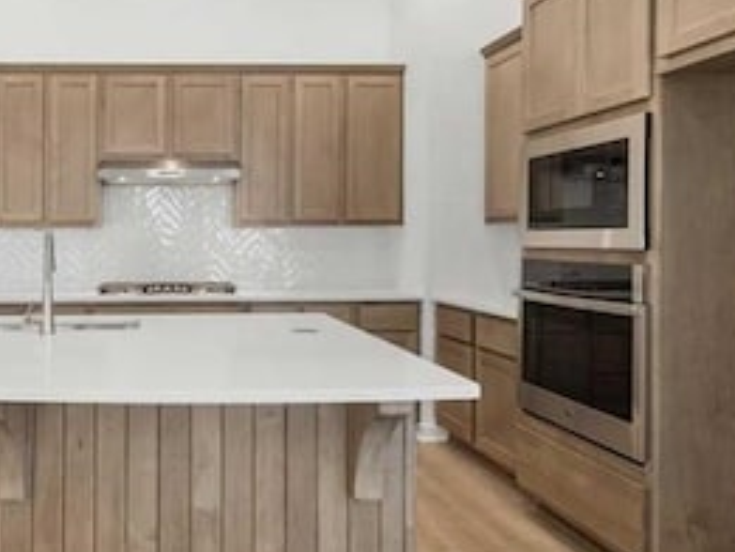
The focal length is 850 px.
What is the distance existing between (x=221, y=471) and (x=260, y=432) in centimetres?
15

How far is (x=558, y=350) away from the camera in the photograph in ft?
11.4

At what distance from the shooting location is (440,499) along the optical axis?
13.1 feet

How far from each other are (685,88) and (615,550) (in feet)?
5.11

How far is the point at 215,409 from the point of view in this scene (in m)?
2.15

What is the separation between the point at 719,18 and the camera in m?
2.70

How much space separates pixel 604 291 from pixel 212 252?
3.00 meters

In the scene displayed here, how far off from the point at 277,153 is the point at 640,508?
3.16 metres

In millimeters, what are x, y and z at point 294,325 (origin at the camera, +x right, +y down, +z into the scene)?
(-273, 176, 3039)

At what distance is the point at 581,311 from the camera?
10.8 ft

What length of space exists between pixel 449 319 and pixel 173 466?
9.63ft

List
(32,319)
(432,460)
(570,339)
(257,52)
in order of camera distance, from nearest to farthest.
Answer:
(32,319) → (570,339) → (432,460) → (257,52)

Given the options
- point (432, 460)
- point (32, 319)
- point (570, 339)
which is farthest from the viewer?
point (432, 460)

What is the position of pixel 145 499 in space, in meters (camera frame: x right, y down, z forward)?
(-0.58, 0.58, 2.13)

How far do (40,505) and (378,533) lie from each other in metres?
0.88

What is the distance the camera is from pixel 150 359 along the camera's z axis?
2129mm

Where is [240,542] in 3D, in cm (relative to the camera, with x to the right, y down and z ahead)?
(-34, 69, 219)

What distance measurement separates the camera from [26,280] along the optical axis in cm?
526

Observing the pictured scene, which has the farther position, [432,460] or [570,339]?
[432,460]

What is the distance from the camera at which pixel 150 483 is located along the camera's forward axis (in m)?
2.13

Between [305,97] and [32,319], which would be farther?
[305,97]

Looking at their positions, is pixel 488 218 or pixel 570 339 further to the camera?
pixel 488 218

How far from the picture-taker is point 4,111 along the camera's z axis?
4913 mm
